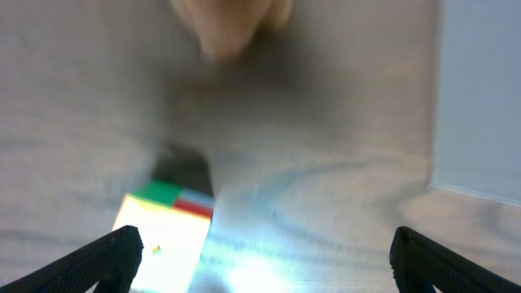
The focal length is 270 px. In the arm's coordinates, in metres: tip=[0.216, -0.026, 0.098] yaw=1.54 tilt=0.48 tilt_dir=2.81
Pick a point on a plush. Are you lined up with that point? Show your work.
Plush: pixel (232, 19)
Where the gripper would land: (238, 190)
Gap right in the image ≈ -0.008 m
Gap up in the image ≈ 0.111 m
Image right, in the arm's axes = (cos(yaw), sin(yaw)) = (cos(1.54), sin(1.54)) = (0.031, 1.000)
Image up, in the arm's axes = (-sin(yaw), cos(yaw)) = (-1.000, 0.031)
Move = gap right × image right + gap up × image up = -0.008 × (0.031, 1.000) + 0.111 × (-1.000, 0.031) = (-0.111, -0.005) m
Goal = tip + move = (0.216, -0.026) + (-0.111, -0.005) = (0.105, -0.031) m
Distance to move = √((-0.111)² + (-0.005)²) = 0.111 m
Lined up (within 0.02 m)? 0.111 ≥ 0.02, so no
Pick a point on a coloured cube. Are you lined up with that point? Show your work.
Coloured cube: pixel (163, 229)
Where the gripper would land: (238, 190)
Gap right in the image ≈ -0.047 m
Gap up in the image ≈ -0.015 m
Image right, in the arm's axes = (cos(yaw), sin(yaw)) = (cos(1.54), sin(1.54)) = (0.031, 1.000)
Image up, in the arm's axes = (-sin(yaw), cos(yaw)) = (-1.000, 0.031)
Move = gap right × image right + gap up × image up = -0.047 × (0.031, 1.000) + (-0.015) × (-1.000, 0.031) = (0.014, -0.047) m
Goal = tip + move = (0.216, -0.026) + (0.014, -0.047) = (0.230, -0.073) m
Distance to move = √(0.014² + (-0.047)²) = 0.049 m
Lined up (within 0.02 m)? 0.049 ≥ 0.02, so no
